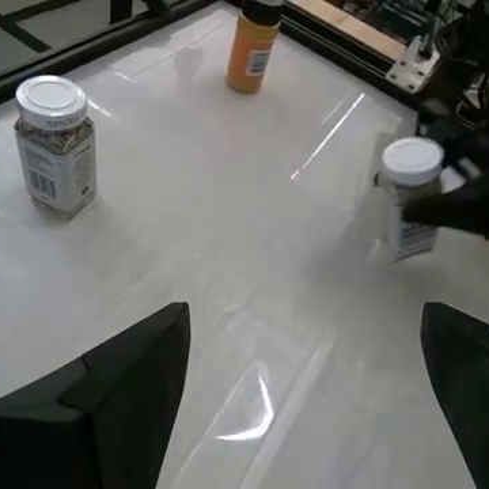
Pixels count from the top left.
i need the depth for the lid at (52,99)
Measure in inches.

11.8 in

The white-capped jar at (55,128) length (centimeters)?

11.1 cm

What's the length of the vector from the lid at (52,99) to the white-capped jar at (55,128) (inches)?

0.8 in

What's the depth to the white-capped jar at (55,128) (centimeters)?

30.1 cm

